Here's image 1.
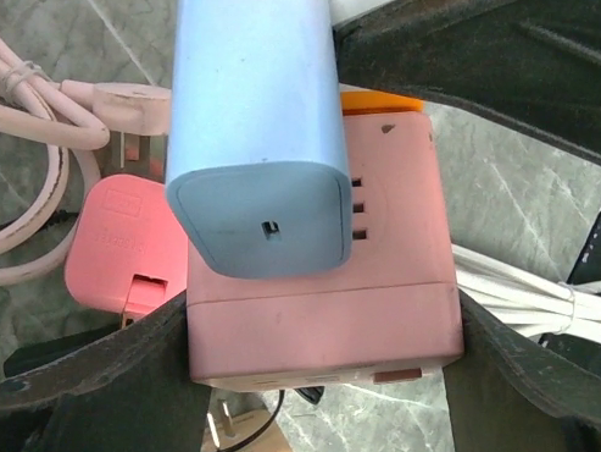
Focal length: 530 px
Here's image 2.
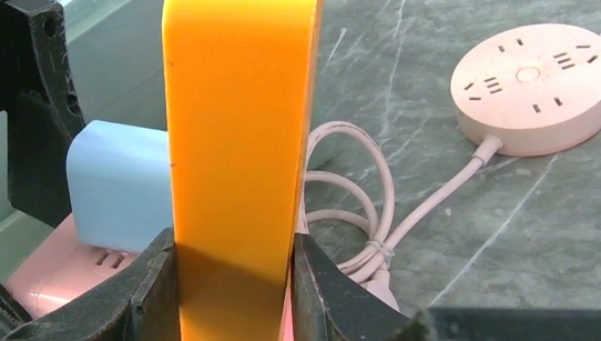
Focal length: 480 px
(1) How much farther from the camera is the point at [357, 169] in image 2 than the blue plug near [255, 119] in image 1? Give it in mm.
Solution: 303 mm.
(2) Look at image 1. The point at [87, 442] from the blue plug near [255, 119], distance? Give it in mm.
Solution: 52 mm.
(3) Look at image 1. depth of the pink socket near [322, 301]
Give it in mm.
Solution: 110 mm.
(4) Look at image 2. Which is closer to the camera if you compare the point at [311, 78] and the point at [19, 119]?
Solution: The point at [311, 78].
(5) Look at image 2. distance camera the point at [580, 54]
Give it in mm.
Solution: 334 mm.
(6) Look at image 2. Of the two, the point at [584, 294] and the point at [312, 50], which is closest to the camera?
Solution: The point at [312, 50].
